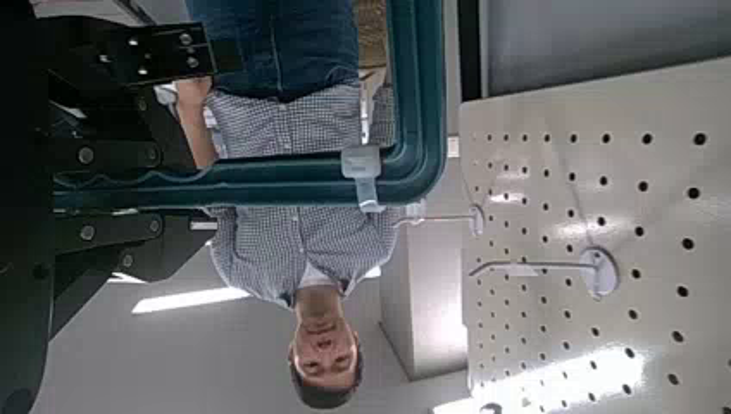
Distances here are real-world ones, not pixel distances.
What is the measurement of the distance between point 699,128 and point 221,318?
3.676 metres

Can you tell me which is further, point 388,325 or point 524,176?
point 388,325

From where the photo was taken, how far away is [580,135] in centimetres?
27.1

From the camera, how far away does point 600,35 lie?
0.279 m

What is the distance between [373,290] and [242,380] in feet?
4.849

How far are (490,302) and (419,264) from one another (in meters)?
1.875

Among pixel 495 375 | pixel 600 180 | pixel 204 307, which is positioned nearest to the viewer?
pixel 600 180

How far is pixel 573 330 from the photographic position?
0.304 metres

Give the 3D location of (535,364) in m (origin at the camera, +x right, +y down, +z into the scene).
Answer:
(0.163, 0.150, 0.362)

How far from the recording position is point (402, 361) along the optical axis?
108.13 inches

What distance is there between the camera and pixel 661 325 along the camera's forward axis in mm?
228

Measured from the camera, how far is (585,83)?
26.1cm

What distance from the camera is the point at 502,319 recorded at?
1.344 feet

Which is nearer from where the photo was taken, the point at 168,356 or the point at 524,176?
the point at 524,176

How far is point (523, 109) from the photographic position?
1.082 ft

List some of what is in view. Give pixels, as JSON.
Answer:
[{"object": "person", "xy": [285, 238]}, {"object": "grey clip", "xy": [362, 164]}]

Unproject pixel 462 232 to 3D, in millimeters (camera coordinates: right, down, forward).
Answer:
(120, 26, 472)

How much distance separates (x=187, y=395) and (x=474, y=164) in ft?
9.329
